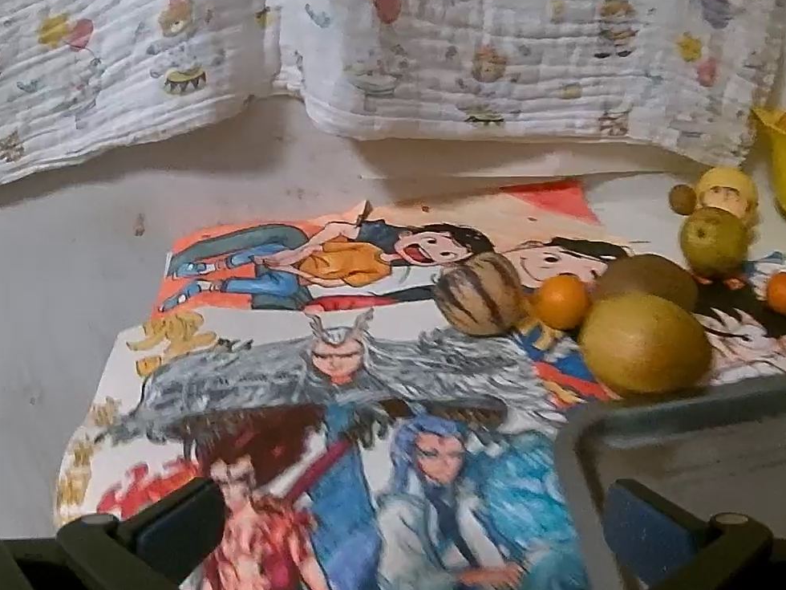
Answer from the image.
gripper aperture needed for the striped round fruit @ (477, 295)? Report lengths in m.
0.049 m
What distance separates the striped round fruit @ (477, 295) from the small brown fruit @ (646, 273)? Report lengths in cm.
10.1 cm
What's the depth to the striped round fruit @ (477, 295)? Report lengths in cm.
33.7 cm
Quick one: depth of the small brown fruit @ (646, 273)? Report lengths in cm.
32.7 cm
